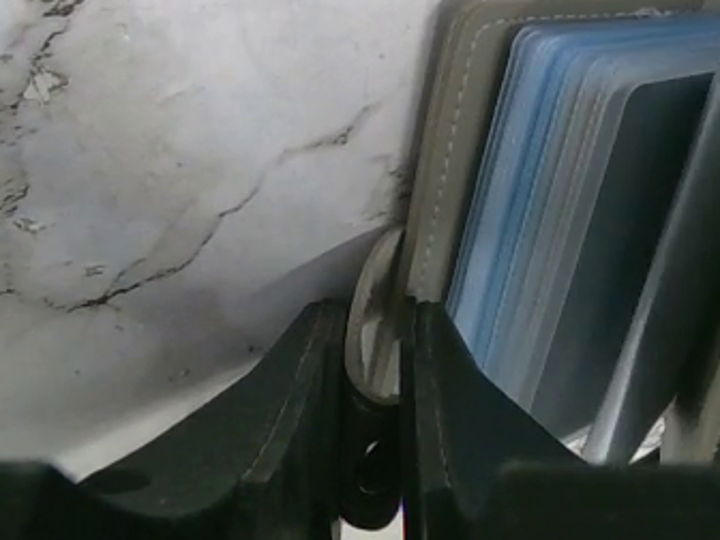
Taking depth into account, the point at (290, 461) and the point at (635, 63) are 0.085m apart.
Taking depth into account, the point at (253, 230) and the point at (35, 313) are 0.034m apart.
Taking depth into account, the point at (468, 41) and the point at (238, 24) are 0.037m apart.
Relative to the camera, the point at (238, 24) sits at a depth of 0.113m.
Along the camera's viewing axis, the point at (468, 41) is 0.128m out.
